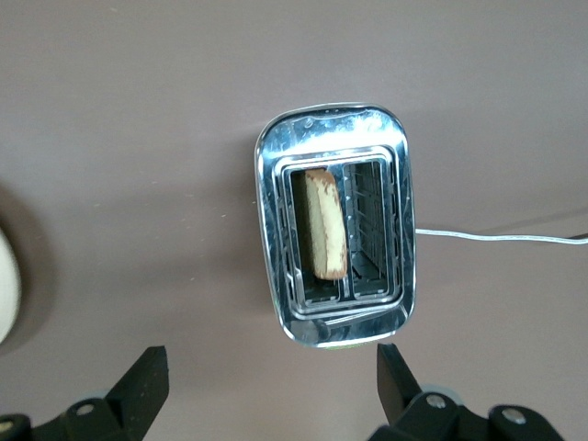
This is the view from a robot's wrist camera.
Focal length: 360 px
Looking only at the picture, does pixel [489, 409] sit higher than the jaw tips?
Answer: No.
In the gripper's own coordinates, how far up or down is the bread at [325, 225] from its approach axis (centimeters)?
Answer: 3.9 centimeters up.
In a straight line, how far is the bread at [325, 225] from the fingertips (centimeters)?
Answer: 16.5 centimeters.
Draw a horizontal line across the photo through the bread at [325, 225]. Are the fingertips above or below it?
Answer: Below.
